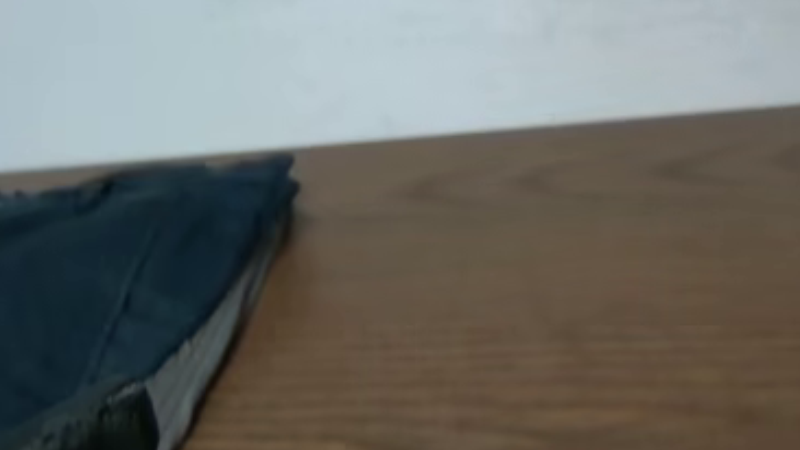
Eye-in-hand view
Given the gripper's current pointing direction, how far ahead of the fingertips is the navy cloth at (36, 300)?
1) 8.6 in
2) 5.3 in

1

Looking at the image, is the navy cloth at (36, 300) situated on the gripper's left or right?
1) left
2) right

1

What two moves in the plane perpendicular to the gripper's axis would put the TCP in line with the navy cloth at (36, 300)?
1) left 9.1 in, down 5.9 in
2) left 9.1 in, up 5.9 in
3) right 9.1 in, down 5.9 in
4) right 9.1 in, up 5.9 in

1

